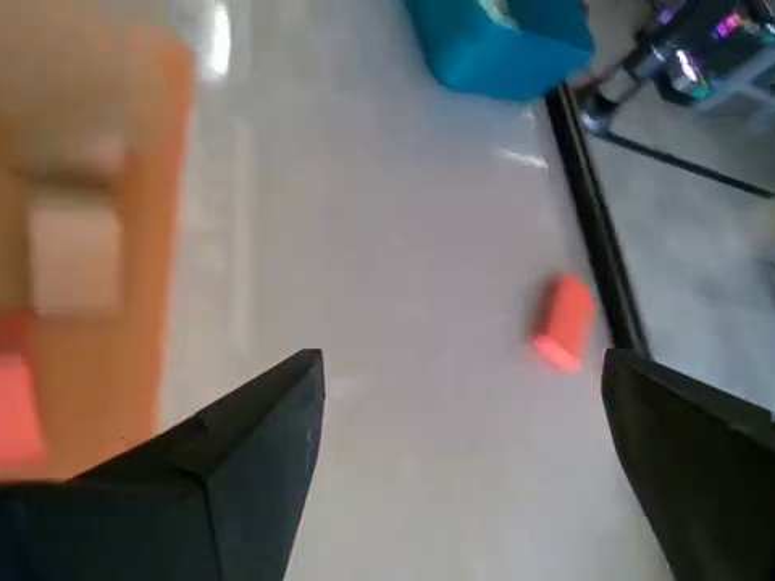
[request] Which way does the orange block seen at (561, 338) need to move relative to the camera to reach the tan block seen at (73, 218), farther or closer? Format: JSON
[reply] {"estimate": "closer"}
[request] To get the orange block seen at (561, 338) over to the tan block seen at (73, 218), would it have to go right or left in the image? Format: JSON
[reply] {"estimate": "left"}
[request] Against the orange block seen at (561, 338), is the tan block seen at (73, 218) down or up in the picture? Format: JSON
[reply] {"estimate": "up"}
